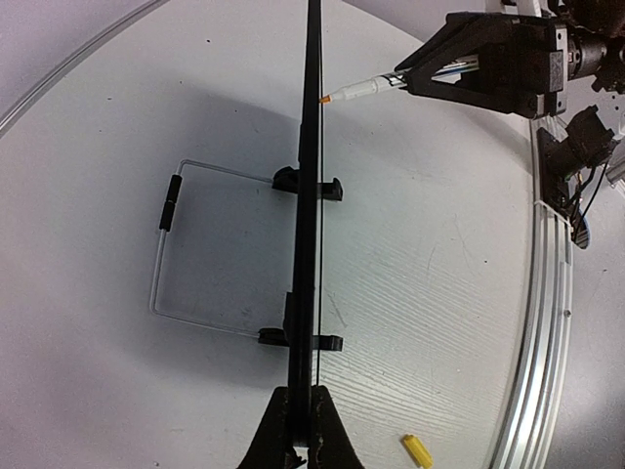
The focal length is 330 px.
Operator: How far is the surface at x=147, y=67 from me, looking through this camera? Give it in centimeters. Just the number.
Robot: 37.7
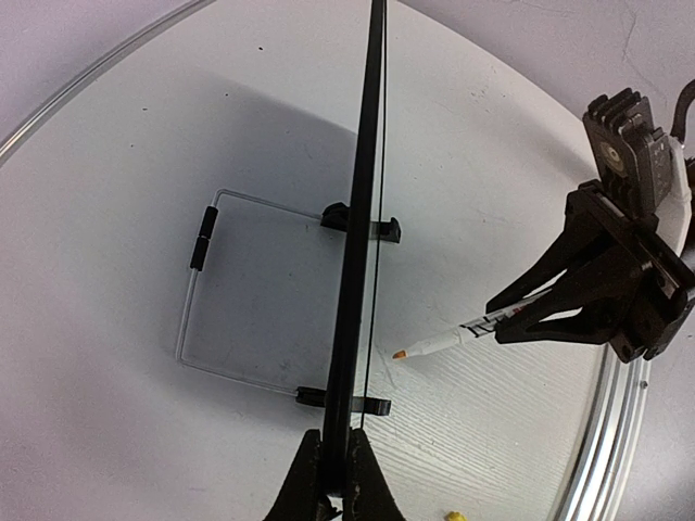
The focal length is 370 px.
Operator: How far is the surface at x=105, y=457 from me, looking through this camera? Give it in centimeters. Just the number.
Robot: 22.0
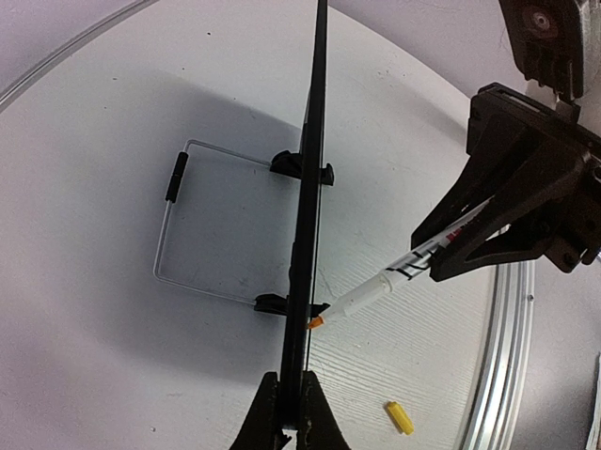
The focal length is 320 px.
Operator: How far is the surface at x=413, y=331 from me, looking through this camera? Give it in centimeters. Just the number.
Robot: 33.7
